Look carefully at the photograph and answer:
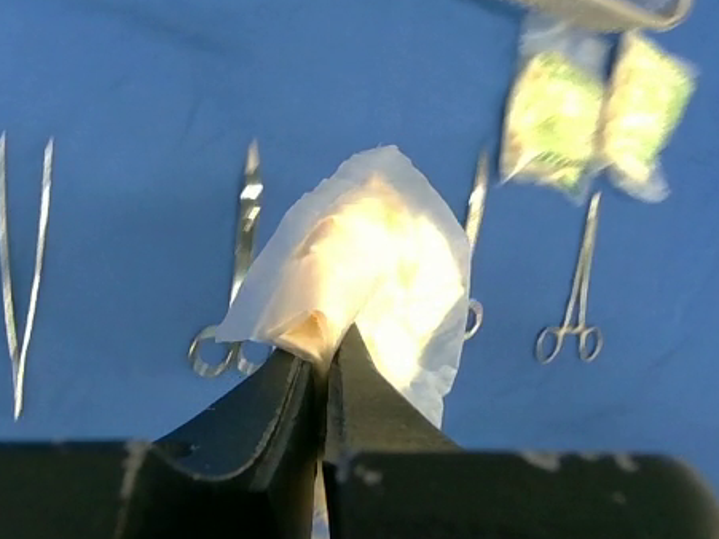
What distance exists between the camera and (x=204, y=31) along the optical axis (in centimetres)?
32.6

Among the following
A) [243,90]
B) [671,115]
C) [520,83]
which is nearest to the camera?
[243,90]

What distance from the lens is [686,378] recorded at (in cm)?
60.7

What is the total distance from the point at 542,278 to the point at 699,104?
8.67 inches

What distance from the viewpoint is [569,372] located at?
0.52 m

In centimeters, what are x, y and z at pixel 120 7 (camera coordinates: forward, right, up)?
(30.3, -11.8, 12.9)

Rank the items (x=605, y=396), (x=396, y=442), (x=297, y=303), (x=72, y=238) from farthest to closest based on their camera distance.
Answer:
(x=605, y=396)
(x=72, y=238)
(x=297, y=303)
(x=396, y=442)

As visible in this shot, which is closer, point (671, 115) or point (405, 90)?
point (405, 90)

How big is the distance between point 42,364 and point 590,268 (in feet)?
1.32

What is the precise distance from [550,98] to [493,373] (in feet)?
0.67

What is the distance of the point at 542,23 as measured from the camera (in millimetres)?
424

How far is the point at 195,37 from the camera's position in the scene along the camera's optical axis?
0.32 m

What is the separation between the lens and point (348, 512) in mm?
33

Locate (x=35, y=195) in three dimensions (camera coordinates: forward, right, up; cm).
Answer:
(30.0, -15.7, 3.6)

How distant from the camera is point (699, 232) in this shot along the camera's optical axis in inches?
22.50

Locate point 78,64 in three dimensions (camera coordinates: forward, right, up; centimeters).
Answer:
(29.9, -13.6, 9.9)

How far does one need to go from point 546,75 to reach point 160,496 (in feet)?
1.41

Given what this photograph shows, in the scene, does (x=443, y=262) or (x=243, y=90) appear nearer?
(x=443, y=262)

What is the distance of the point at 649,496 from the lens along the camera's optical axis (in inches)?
1.27

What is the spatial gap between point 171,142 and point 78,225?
6.3 cm

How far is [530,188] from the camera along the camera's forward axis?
0.46 m

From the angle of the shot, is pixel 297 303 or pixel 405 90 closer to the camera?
pixel 297 303

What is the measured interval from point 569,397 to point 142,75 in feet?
1.35
